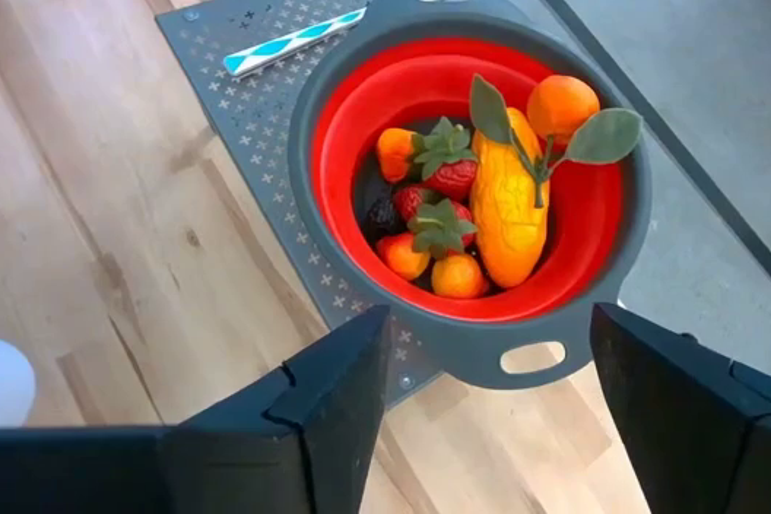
Prompt: Gripper aimed at the orange fruit at (562,100), within 3.8 centimetres? True or false?
Response: False.

Prompt: Gripper aimed at the red bowl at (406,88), within 3 centimetres? True or false?
Response: False.

Prompt: Left of the end effector or right of it, where's the red strawberry at (412,194)?
Response: Left.

Prompt: How far ahead, along the approach direction, is the red bowl from the gripper fingers?
Response: About 22 centimetres.

Prompt: What distance along the pointing axis separates the jaws from the orange fruit at (562,100)?
Response: About 19 centimetres.

